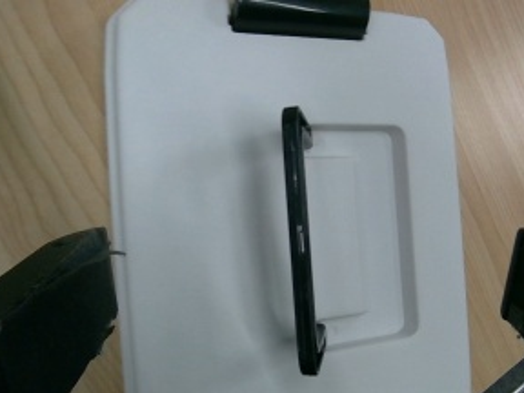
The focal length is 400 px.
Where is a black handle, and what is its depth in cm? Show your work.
Location: (297, 130)
Opposite edges: (294, 107), (313, 374)
Size in the image = √((313 - 294)² + (374 - 107)²) = 268 px
Physical size ≈ 10.2 cm
Distance = focal length · physical size / size in the image = 400 · 10.2 / 268 = 15.2 cm
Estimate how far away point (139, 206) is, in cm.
16.9
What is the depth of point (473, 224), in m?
0.251
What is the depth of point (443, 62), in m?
0.216
